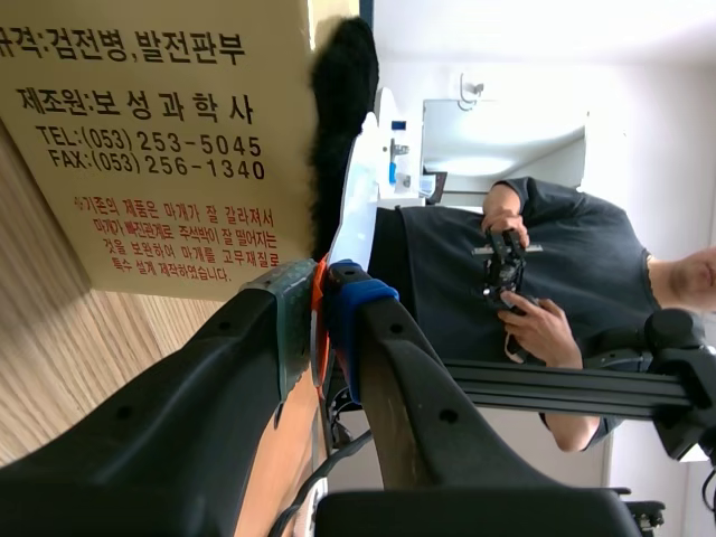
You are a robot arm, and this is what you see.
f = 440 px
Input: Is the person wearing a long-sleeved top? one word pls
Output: No
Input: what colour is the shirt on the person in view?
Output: dark grey or black
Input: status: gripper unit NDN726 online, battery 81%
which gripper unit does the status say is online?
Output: NDN726
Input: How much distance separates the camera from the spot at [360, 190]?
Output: 144 millimetres
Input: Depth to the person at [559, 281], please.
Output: 936 millimetres
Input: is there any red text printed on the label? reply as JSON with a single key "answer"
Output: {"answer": "yes"}
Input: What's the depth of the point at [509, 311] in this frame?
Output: 838 millimetres
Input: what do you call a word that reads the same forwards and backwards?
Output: a palindrome
